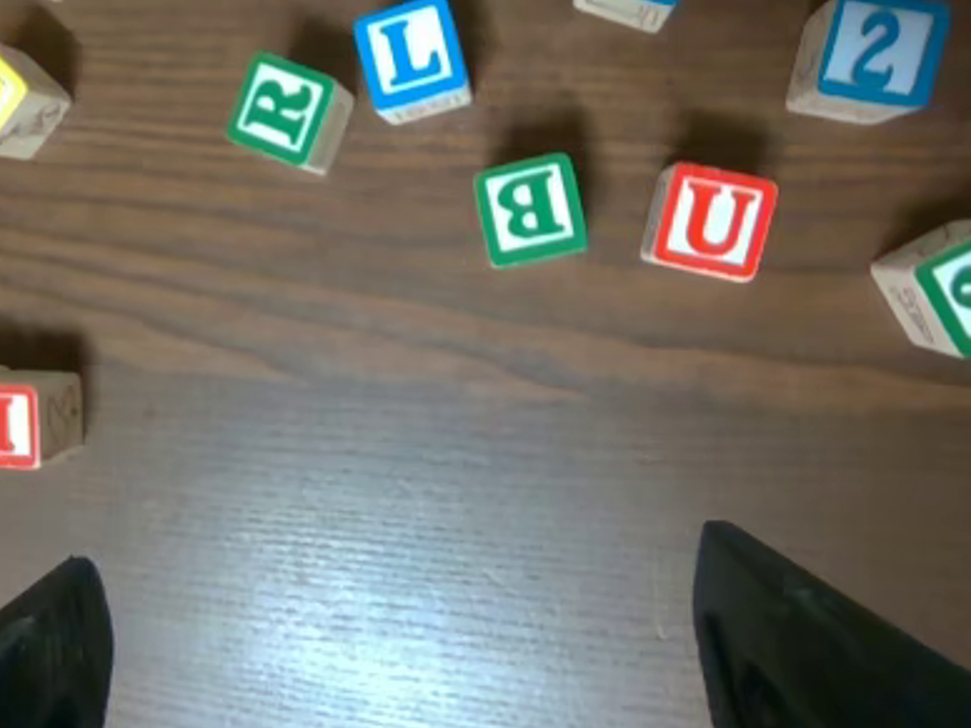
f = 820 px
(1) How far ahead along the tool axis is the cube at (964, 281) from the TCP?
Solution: 6 inches
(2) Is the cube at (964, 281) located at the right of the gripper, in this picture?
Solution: Yes
